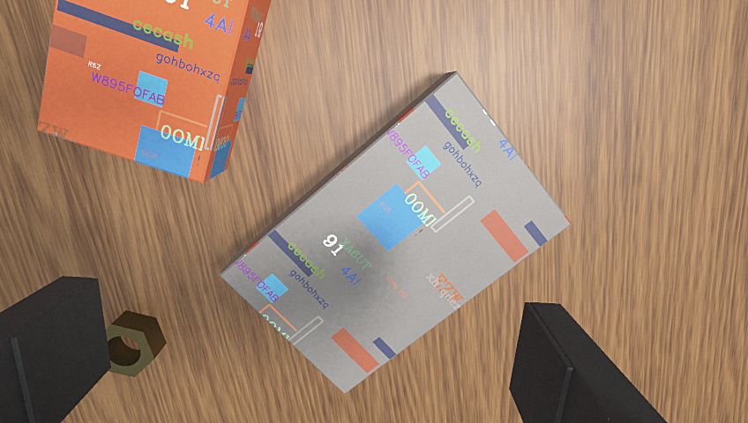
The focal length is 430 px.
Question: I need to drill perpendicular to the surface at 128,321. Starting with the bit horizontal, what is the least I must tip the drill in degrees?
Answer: 0

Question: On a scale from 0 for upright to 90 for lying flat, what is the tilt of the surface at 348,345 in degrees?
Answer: 90

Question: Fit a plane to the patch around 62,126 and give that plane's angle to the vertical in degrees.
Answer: 90

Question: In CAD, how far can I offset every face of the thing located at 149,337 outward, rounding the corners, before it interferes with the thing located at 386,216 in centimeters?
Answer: 5.2

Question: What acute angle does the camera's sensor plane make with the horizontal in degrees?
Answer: 16

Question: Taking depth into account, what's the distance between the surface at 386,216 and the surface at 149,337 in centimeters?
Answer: 12.9

